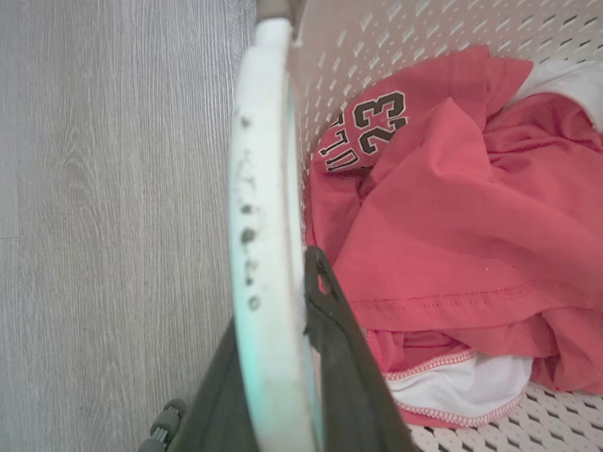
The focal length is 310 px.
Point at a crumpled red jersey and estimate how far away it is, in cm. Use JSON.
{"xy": [499, 206], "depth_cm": 12.5}
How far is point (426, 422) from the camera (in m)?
0.158
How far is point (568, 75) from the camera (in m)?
0.174
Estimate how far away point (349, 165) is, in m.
0.176
